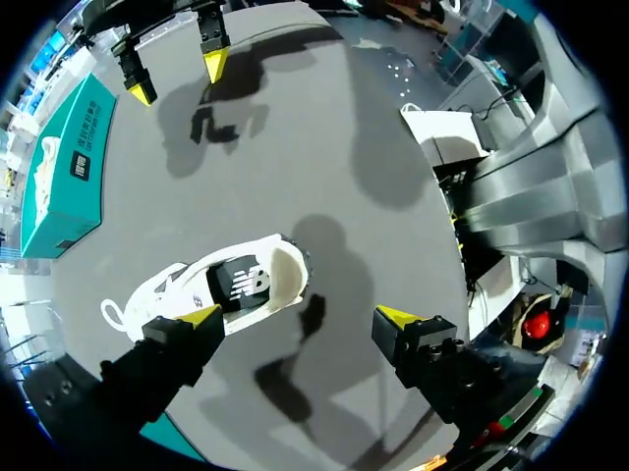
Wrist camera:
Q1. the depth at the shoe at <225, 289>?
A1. 22.2 centimeters

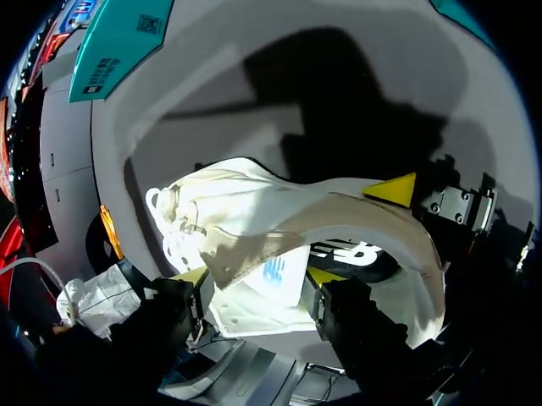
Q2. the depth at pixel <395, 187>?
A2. 8.7 centimeters

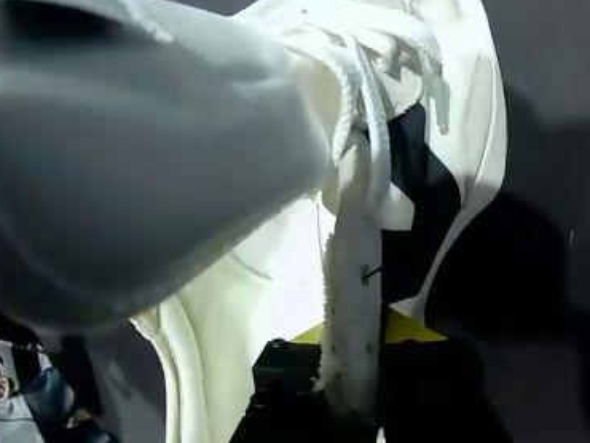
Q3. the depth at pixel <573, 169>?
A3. 12.2 centimeters

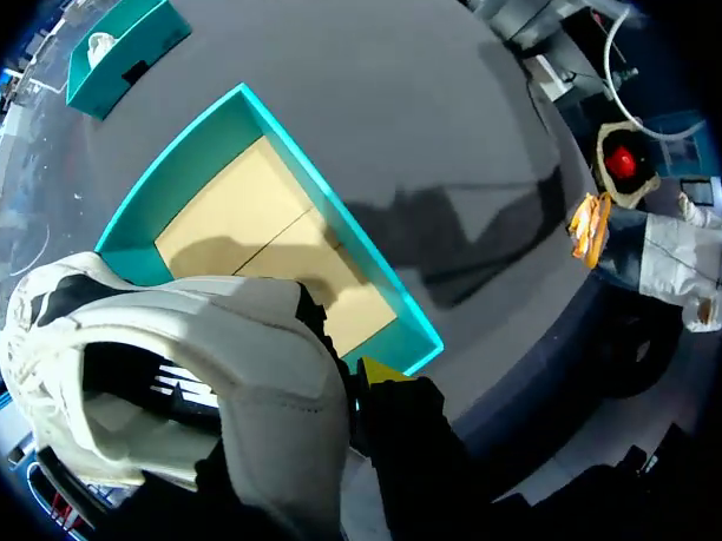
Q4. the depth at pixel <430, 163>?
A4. 36.5 centimeters

